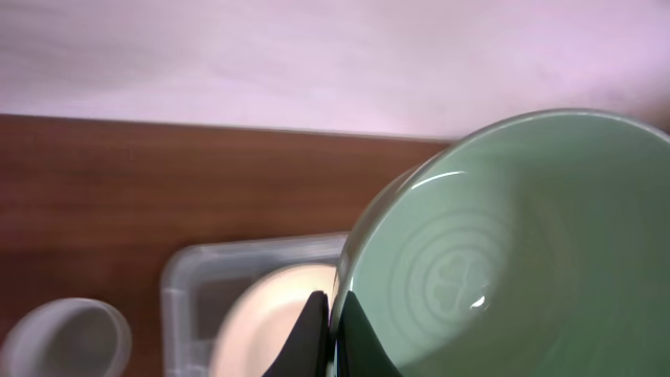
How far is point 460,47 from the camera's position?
14.88 inches

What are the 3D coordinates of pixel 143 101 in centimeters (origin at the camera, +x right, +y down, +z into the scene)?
(-22.0, -10.1, 38.6)

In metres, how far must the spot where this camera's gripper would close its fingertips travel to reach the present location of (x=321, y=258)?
0.362

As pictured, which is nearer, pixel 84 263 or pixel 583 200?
pixel 583 200

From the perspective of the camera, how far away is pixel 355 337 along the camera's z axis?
67 mm

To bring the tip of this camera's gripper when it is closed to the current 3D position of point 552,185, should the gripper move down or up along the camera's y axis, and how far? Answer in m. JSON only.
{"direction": "up", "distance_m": 0.035}

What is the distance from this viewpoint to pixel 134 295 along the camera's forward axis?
14.23 inches

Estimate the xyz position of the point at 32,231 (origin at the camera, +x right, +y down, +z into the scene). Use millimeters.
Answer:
(-310, 44, 344)

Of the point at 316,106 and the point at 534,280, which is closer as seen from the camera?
the point at 534,280

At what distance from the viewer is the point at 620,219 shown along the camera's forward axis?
0.129m

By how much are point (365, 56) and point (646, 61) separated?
40.8cm

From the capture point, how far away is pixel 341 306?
0.271ft

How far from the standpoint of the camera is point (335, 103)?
451mm

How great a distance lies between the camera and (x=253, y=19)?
300 mm

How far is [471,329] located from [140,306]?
1.149 ft

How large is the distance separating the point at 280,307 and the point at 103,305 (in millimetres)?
178

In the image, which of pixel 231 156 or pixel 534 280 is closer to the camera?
pixel 534 280

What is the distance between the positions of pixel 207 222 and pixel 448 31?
1.136 ft

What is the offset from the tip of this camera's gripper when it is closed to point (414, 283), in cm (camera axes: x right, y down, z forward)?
(3.1, 0.3, 3.8)

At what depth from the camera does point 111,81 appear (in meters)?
0.346

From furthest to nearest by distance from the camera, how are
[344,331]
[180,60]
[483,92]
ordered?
1. [483,92]
2. [180,60]
3. [344,331]

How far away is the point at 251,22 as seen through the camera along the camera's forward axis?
0.302 meters

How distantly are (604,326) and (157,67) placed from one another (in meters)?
0.393

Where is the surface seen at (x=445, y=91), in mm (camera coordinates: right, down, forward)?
(149, -134, 464)

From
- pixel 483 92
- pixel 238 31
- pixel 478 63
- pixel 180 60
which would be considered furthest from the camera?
pixel 483 92

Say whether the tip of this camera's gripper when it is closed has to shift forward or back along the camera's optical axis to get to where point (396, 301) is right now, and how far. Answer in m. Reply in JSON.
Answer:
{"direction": "forward", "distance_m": 0.035}

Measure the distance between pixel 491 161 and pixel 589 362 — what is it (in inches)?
3.53
